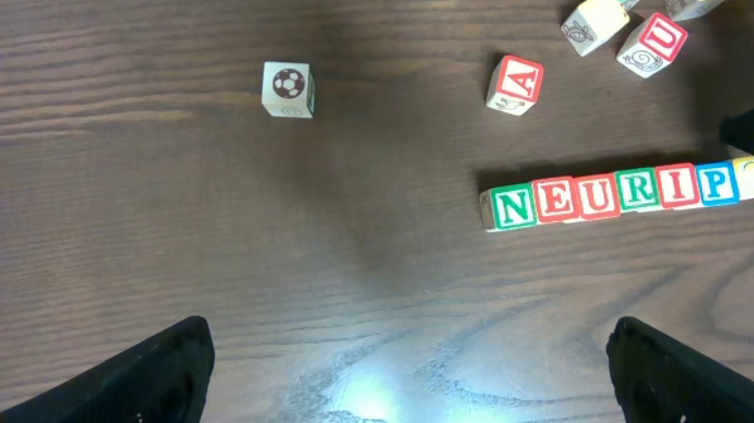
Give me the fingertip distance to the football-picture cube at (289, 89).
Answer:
22.1 centimeters
